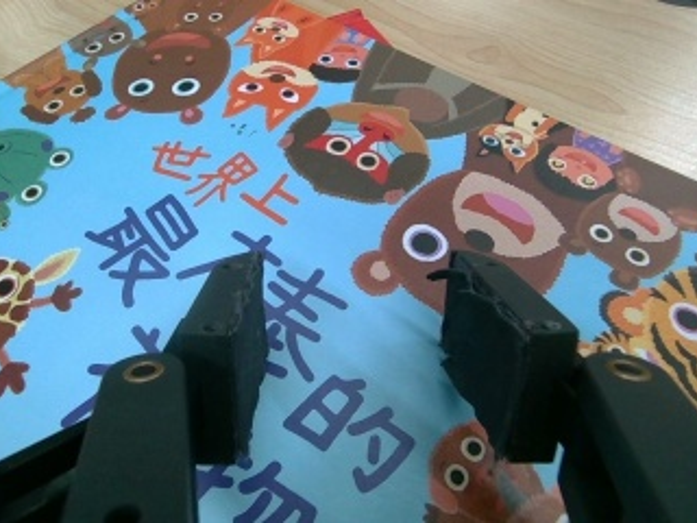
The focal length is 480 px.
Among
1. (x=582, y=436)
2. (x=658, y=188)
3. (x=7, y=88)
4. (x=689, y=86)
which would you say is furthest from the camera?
(x=689, y=86)

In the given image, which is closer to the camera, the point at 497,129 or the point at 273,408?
the point at 273,408

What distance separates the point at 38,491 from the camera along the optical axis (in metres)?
0.056

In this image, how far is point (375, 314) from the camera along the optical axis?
4.52 inches

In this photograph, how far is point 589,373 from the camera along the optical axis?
0.065m

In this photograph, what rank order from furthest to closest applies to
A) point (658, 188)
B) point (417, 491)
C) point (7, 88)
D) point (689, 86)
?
point (689, 86) > point (7, 88) > point (658, 188) > point (417, 491)

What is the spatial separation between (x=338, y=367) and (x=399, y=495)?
1.14 inches

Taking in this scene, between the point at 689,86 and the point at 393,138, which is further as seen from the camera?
the point at 689,86

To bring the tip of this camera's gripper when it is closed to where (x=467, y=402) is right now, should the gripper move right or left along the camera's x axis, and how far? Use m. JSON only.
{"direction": "right", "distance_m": 0.024}

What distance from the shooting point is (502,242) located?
0.414 ft

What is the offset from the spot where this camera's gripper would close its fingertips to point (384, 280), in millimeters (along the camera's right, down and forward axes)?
(8, -2, 7)

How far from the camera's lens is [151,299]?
116 millimetres

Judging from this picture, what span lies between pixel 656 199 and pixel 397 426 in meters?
0.096

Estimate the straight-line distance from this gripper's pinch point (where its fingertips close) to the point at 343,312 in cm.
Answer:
0.7

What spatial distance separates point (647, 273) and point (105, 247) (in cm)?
14.0

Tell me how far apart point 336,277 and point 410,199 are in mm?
33

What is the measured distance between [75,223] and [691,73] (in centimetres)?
23.3

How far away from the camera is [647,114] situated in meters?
0.184

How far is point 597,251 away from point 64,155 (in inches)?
6.16

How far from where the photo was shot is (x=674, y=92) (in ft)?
0.623

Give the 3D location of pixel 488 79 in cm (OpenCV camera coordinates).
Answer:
(5.6, -7.3, 19.4)

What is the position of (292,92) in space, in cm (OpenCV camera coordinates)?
(-1.9, -5.6, 15.7)

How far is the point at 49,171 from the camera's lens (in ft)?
0.455

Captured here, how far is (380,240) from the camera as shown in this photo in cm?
12.6

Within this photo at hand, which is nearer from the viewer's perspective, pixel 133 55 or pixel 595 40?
pixel 133 55

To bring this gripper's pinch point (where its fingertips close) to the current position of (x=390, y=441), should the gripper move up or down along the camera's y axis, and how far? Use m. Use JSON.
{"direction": "down", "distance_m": 0.031}

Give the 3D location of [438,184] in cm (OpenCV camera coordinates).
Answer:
(2.5, -2.2, 13.7)
